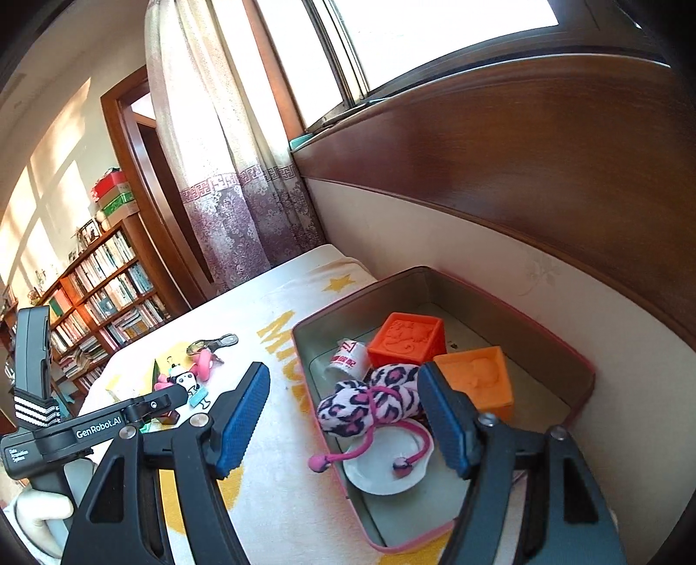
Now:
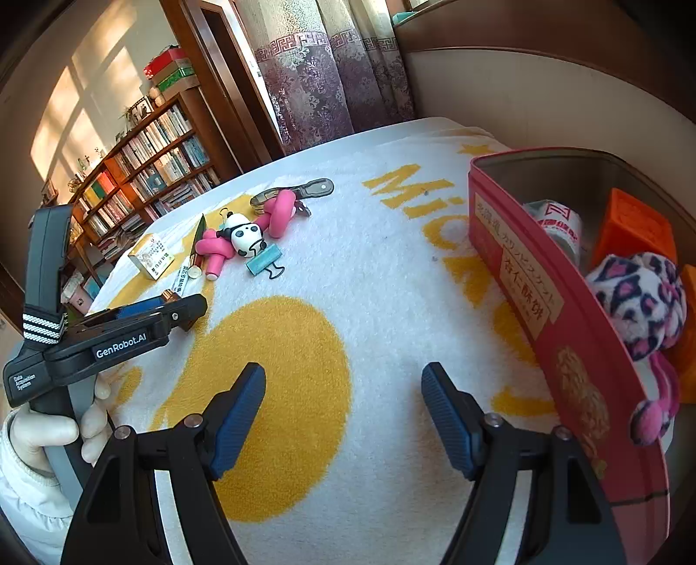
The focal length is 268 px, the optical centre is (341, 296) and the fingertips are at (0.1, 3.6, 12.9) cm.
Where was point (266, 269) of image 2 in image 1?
[200, 402]
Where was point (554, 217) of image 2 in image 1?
[340, 353]
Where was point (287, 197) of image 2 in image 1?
[206, 355]
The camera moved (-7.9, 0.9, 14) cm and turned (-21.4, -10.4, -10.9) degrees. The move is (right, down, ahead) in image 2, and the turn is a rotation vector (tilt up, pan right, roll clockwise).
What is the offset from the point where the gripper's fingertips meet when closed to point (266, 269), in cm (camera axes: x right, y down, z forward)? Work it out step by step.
In image 1: (200, 402)
Lens distortion: too large to triangulate
Estimated depth ~ 22.9 cm
Right of the camera ~ -6.7 cm
Down from the camera ~ -2.4 cm
Offset = (right, down, depth) - fingertips = (-6.7, -2.4, 22.9) - (0.1, 3.6, 12.9) = (-6.8, -6.0, 10.0) cm
If I closed now, would that point be between the fingertips? no
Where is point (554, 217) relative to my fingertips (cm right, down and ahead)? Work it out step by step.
In image 1: (340, 353)
Lens distortion: too large to triangulate
Estimated depth ~ 11.3 cm
Right of the camera ~ 12.3 cm
Down from the camera ~ -4.6 cm
Offset = (right, down, depth) - fingertips = (12.3, -4.6, 11.3) - (0.1, 3.6, 12.9) = (12.2, -8.2, -1.6) cm
If I closed now, would that point be between the fingertips? no
